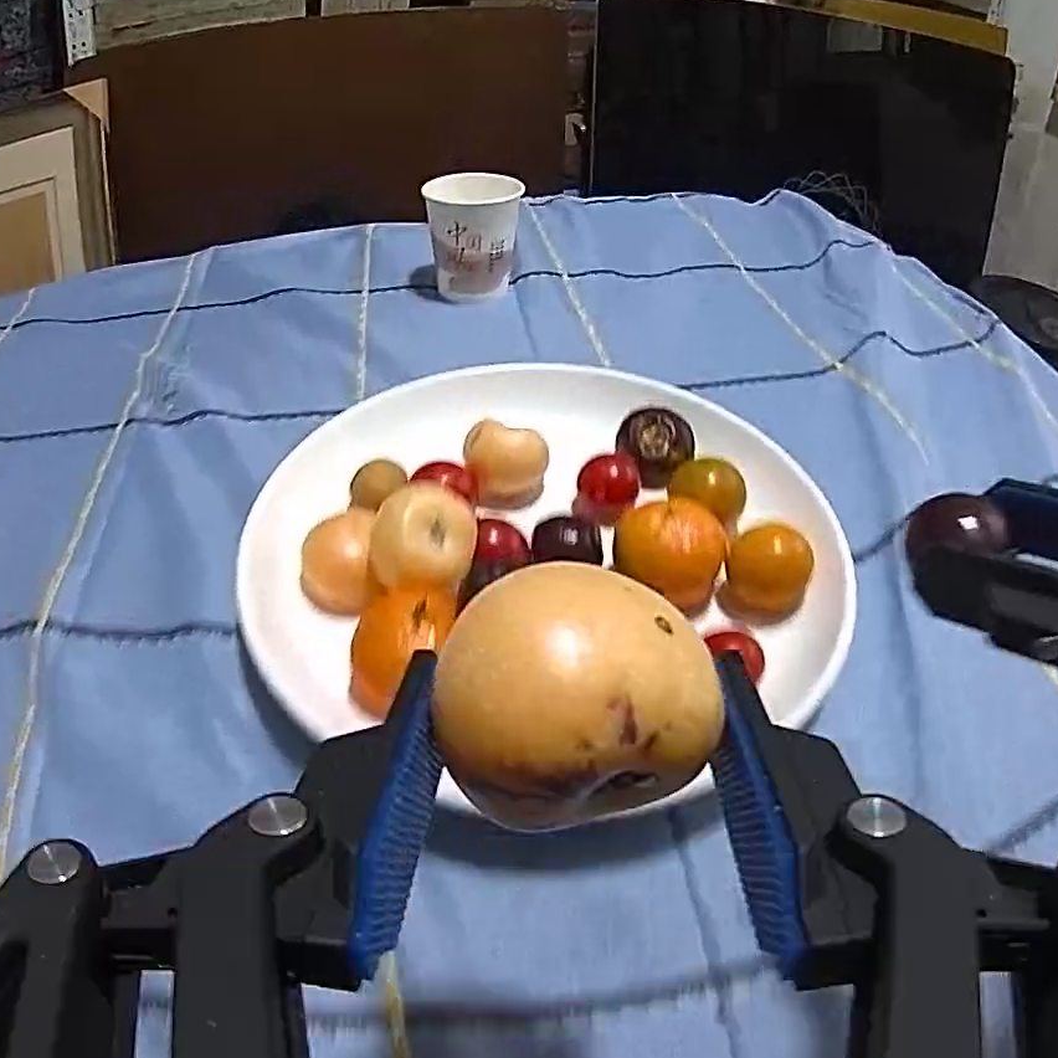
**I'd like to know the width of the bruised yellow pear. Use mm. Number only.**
39

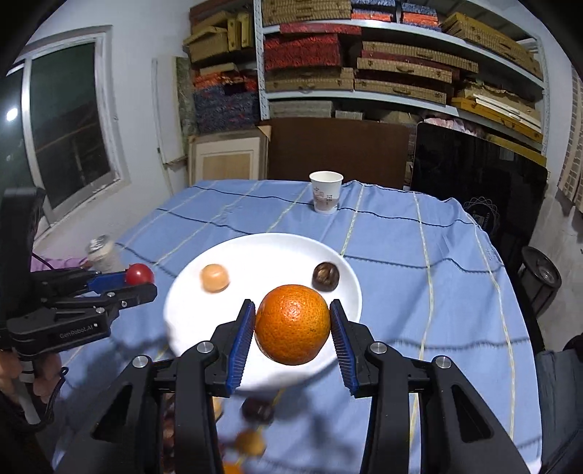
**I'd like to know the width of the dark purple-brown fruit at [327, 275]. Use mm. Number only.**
37

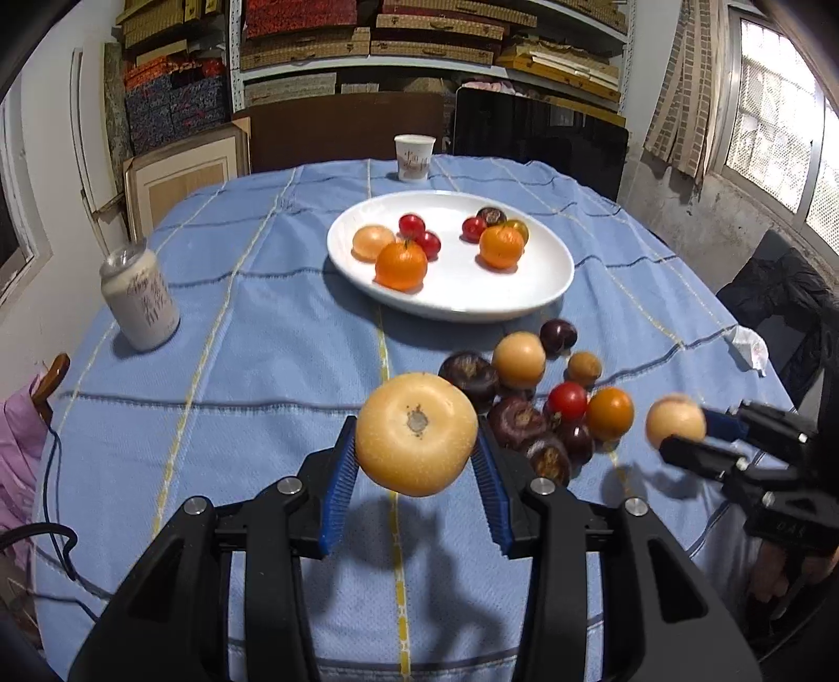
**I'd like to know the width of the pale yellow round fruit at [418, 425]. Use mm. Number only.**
39

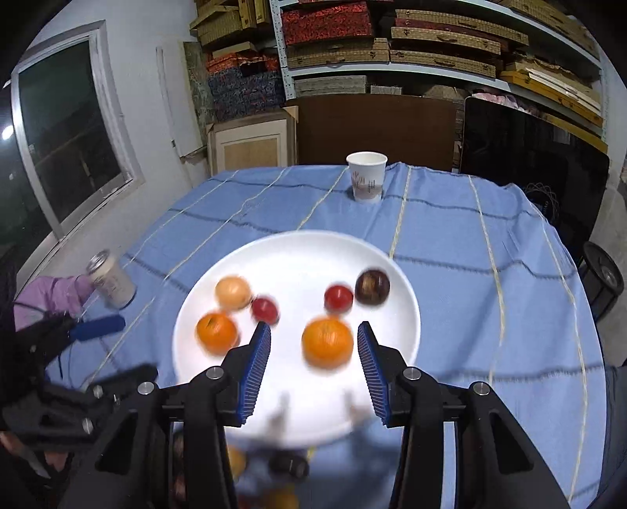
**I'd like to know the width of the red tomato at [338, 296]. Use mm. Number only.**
30

